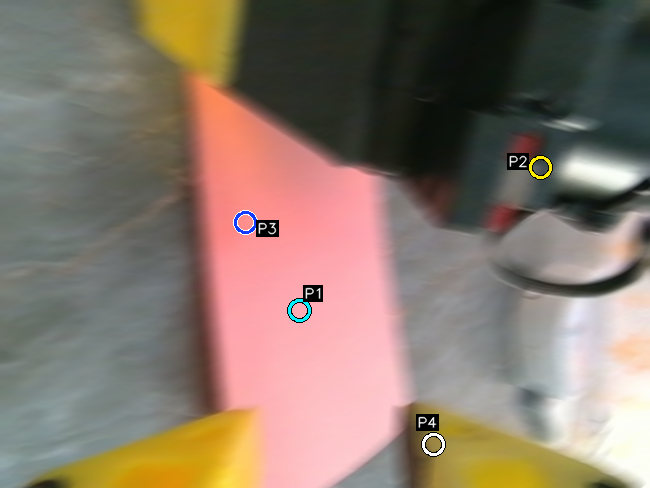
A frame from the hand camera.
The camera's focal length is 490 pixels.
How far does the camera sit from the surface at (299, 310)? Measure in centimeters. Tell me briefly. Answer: The depth is 18.0 centimetres.
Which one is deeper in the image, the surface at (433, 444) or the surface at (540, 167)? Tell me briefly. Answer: The surface at (540, 167) is further away.
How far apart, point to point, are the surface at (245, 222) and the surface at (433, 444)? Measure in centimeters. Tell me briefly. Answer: Roughly 10.2 centimetres in a straight line.
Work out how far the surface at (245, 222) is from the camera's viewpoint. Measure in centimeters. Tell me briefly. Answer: 15.8 centimetres from the camera.
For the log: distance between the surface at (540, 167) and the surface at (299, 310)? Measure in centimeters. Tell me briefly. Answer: It comes to 10.7 centimetres.
